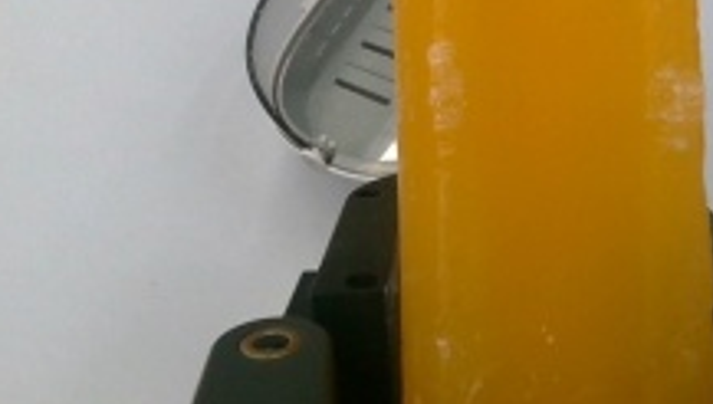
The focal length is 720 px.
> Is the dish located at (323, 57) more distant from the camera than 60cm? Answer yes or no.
No
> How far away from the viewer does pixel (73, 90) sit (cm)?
About 31.3cm from the camera.
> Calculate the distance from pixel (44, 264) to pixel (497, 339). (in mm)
It's about 254mm.
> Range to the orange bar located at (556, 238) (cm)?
About 7.3cm from the camera.
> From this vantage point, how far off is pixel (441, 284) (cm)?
Around 7.5cm.
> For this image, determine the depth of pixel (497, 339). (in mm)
72mm.
